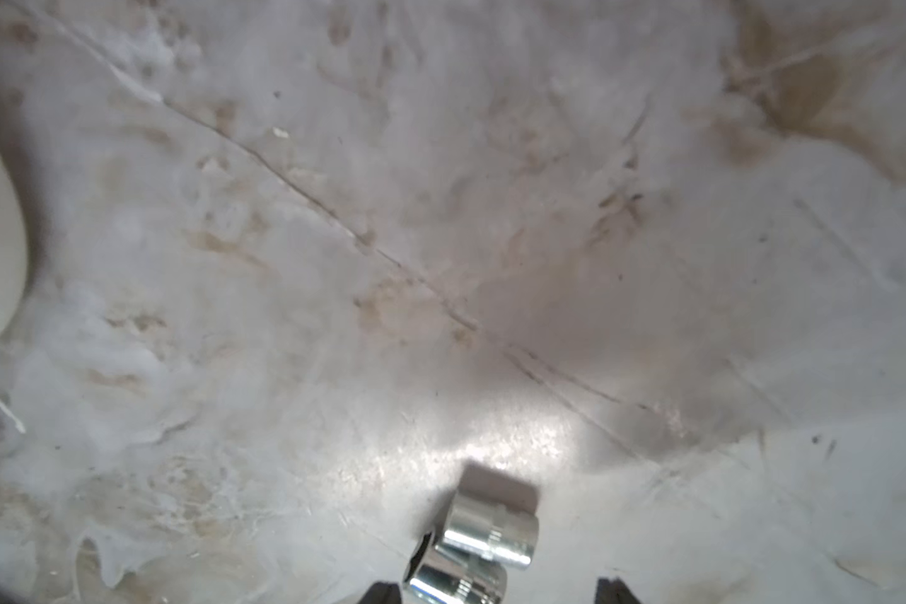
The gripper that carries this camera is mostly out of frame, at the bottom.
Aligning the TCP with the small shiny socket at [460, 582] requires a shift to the left.
